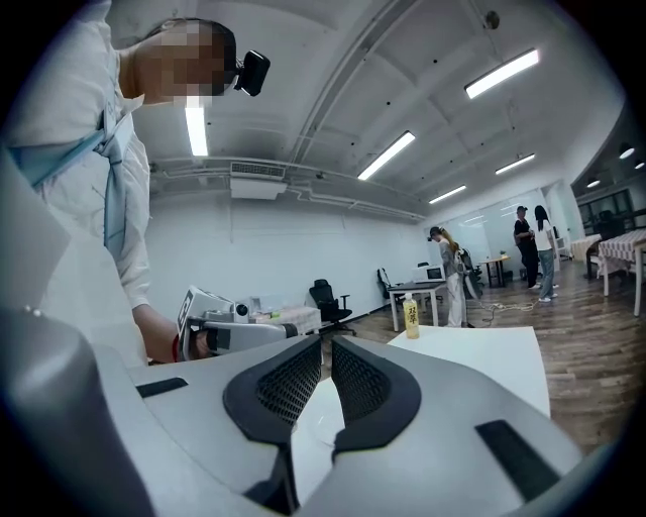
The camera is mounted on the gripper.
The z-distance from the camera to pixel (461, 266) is 1730 mm.
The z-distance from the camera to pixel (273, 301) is 1969 mm.
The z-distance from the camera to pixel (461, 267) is 1729 mm.
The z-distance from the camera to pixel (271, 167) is 2082 mm.
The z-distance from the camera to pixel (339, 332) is 2763 mm.
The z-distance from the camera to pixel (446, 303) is 2940 mm.
